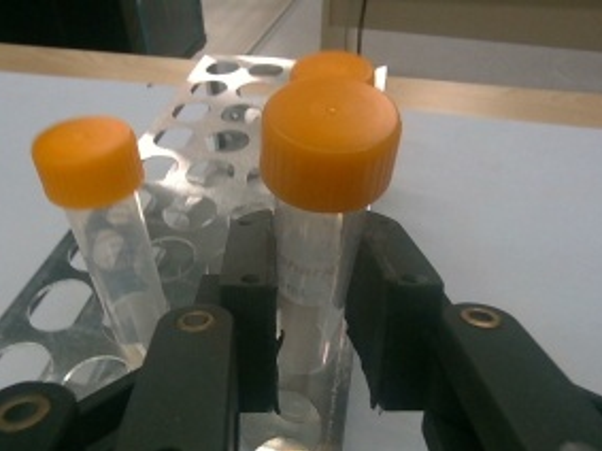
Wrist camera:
<question>Can the hand, opened 0.05 m, get around the orange cap located at (86,156)?</question>
<answer>yes</answer>
<question>Now determine: the orange-capped tube located at (330,118) or the orange cap located at (86,156), which is farther from the camera? Use a full sentence.</question>
<answer>Of the orange-capped tube located at (330,118) and the orange cap located at (86,156), the one farther from the camera is the orange cap.</answer>
